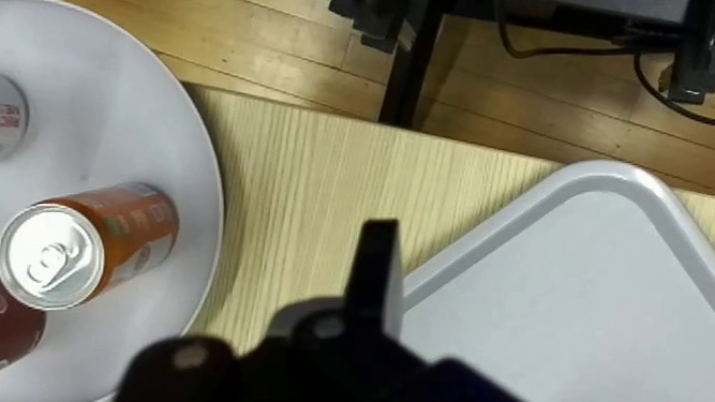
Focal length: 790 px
The plate located at (x=104, y=92) lies at roughly 51 centimetres from the camera.
Of the point at (x=671, y=169) and the point at (x=145, y=313), the more distant from the viewpoint is the point at (x=671, y=169).
From where the picture was taken, the point at (x=179, y=199) is about 50 centimetres away.
